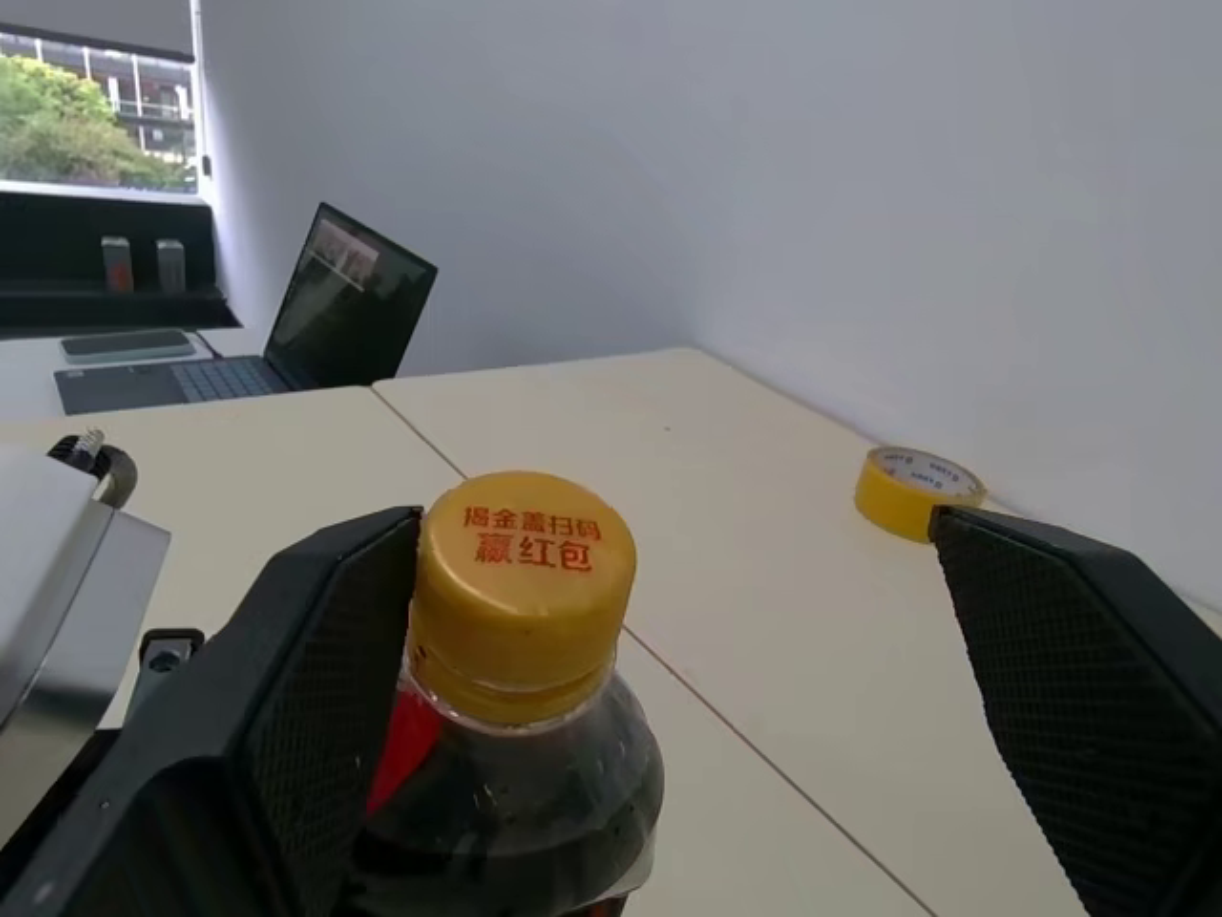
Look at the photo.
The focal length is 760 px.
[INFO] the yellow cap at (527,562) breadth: 2.5 centimetres
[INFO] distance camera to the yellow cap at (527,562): 9.0 centimetres
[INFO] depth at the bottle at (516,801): 9.7 centimetres
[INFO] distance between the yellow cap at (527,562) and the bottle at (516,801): 3.3 centimetres
